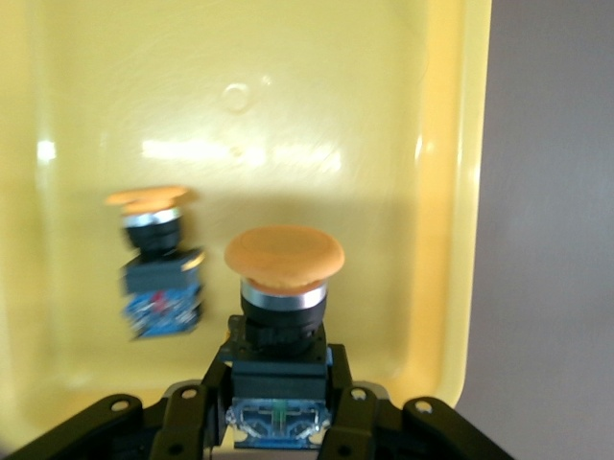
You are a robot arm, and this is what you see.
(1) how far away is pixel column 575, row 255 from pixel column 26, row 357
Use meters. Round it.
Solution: That's roughly 0.34 meters.
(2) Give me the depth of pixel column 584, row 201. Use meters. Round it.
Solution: Estimated at 0.24 meters.
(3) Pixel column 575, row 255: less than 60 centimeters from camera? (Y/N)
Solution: Y.
